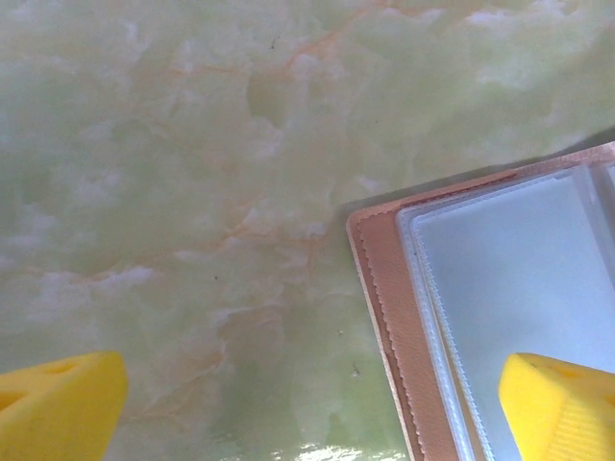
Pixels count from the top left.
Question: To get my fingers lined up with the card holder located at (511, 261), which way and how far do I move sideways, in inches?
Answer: From here, 2.6 inches right.

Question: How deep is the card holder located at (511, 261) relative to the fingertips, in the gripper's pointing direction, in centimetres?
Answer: Something like 3.5 centimetres.

